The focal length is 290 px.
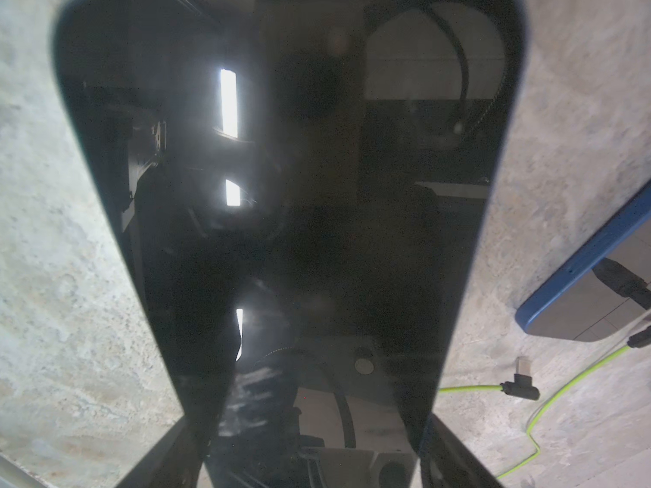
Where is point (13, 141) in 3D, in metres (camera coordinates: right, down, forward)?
(-0.067, -0.021, 0.059)

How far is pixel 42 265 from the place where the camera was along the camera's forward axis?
0.08 m

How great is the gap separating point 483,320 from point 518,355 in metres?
0.05

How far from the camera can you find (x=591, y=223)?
115mm

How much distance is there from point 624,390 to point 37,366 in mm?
390

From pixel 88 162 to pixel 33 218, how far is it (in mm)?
22

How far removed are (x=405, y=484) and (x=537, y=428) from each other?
24.7cm

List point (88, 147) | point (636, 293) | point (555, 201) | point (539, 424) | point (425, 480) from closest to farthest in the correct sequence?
point (88, 147) < point (425, 480) < point (555, 201) < point (636, 293) < point (539, 424)

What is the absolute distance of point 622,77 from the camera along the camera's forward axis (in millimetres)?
82

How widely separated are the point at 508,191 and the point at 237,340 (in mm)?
93

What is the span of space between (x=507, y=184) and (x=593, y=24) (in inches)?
1.50

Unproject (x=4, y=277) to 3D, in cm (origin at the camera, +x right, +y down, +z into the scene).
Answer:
(-8.9, 0.9, 7.5)

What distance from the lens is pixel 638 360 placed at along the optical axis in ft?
0.70

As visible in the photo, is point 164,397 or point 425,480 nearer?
point 425,480

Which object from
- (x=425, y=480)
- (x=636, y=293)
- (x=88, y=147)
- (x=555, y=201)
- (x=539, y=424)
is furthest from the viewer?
(x=539, y=424)

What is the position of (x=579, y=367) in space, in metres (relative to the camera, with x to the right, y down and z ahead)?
(0.168, 0.077, 0.197)

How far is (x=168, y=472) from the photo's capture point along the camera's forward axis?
0.212 ft

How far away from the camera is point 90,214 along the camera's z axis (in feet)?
0.23

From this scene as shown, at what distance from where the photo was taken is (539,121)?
84mm

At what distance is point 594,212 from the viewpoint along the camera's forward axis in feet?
0.37

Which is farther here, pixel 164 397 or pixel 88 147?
pixel 164 397

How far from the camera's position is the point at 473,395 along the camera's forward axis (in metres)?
0.19

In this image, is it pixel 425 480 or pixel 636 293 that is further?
pixel 636 293
